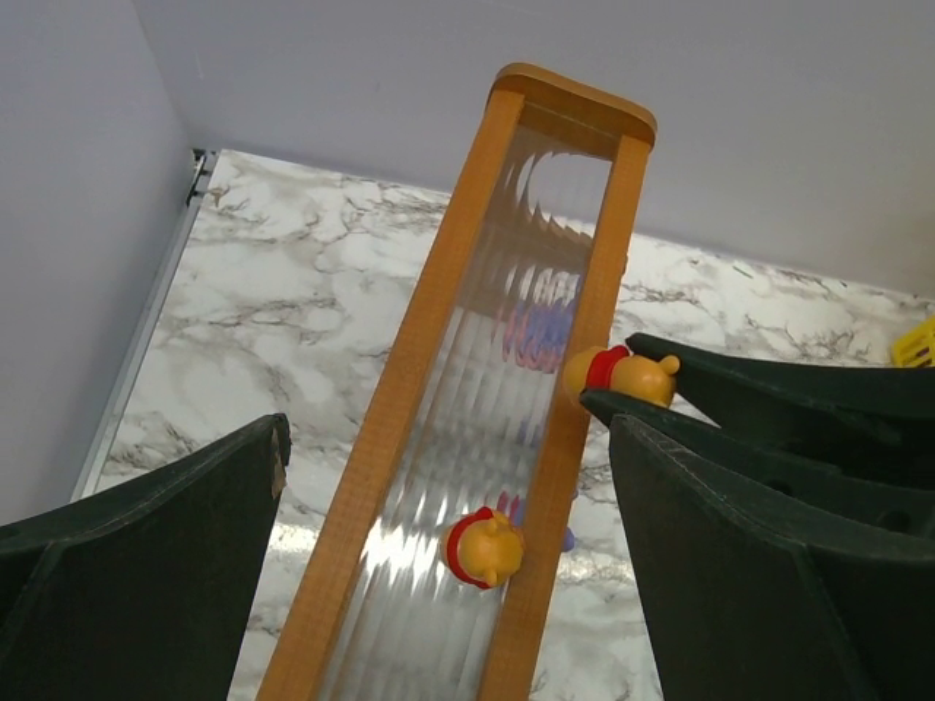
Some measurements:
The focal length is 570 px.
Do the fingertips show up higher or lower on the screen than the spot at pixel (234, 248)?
Lower
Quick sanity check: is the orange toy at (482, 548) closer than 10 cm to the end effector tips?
Yes
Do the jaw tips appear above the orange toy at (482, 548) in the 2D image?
Yes
